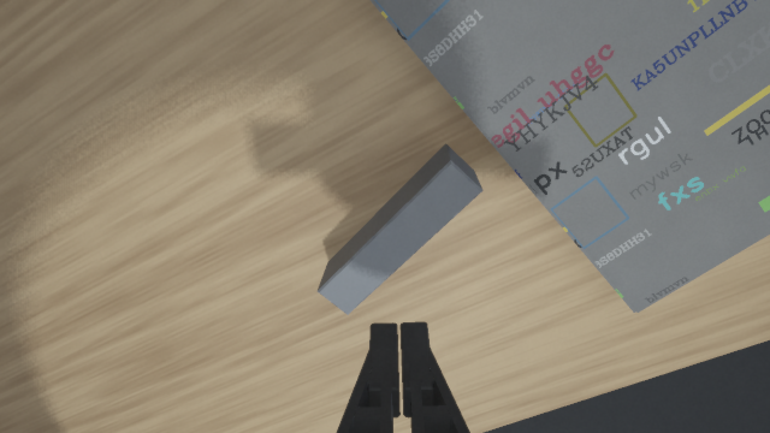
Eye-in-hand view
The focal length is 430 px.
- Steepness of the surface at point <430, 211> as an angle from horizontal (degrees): 0 deg
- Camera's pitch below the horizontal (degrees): 67 deg
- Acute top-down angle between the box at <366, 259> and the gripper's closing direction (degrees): 45 deg
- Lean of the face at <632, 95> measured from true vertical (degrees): 90 deg
